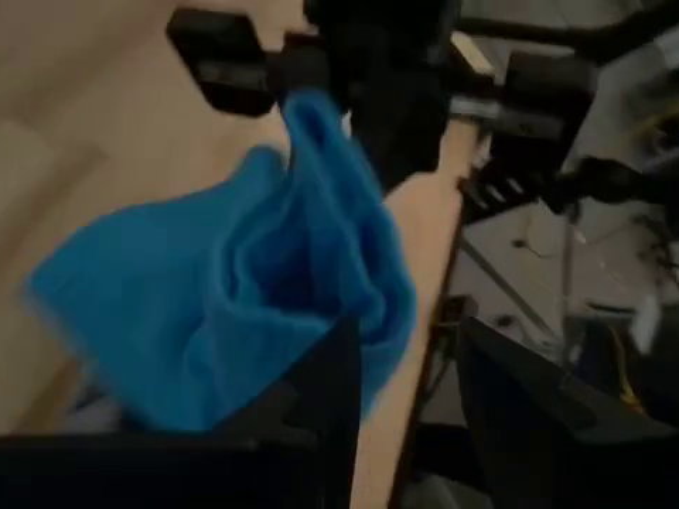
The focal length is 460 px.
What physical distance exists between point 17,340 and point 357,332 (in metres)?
0.31

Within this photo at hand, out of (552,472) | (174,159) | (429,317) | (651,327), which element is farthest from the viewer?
(651,327)

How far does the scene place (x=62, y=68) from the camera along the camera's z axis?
1.264 feet

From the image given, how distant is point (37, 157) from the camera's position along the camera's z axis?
0.36m

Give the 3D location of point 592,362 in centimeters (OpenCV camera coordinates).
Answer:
(92.2, 39.5, 159.3)

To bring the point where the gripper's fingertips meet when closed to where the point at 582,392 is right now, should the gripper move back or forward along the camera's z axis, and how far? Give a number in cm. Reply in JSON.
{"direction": "back", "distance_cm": 4.3}

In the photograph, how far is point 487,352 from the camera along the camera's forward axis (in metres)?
0.08

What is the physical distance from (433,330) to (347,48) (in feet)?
1.48

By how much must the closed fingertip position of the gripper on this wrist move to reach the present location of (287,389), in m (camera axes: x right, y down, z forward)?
(-0.026, 0.000, -0.038)

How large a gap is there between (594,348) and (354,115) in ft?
5.73

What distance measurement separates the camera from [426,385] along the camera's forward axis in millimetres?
555

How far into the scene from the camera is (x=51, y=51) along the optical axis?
1.257ft

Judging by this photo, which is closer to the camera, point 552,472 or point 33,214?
point 552,472

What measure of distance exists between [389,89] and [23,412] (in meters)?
0.31

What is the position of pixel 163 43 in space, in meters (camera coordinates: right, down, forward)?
(-0.167, -0.202, 0.450)

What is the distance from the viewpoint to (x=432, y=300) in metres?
0.61

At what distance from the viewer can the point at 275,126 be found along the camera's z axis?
1.676ft

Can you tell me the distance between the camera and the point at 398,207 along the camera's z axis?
611 mm

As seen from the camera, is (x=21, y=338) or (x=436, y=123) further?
(x=21, y=338)

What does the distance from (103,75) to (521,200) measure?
0.76 metres

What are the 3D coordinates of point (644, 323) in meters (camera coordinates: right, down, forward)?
(1.100, 0.247, 1.559)

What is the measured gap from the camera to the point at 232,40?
0.696 feet

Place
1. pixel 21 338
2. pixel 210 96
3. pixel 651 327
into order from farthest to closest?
1. pixel 651 327
2. pixel 21 338
3. pixel 210 96

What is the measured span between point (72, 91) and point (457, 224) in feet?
1.67

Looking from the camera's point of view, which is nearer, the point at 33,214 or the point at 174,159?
the point at 33,214

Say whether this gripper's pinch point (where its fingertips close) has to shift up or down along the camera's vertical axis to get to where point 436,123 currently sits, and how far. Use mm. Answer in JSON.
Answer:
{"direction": "up", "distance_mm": 76}

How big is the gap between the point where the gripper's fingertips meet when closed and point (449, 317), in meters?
0.49
